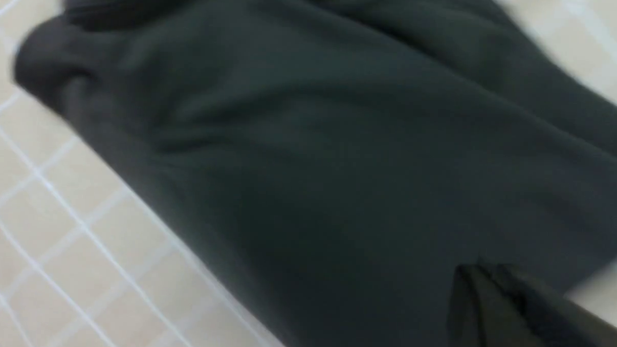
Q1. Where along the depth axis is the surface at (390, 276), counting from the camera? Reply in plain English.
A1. The depth of the surface at (390, 276) is 0.276 m.

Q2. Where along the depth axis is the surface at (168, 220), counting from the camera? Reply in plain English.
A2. The depth of the surface at (168, 220) is 0.307 m.

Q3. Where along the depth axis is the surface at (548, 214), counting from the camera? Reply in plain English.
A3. The depth of the surface at (548, 214) is 0.262 m.

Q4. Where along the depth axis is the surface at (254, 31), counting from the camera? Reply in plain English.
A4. The depth of the surface at (254, 31) is 0.297 m.

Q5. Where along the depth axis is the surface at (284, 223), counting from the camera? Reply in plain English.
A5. The depth of the surface at (284, 223) is 0.288 m.

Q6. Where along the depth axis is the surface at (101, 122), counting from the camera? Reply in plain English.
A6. The depth of the surface at (101, 122) is 0.311 m.

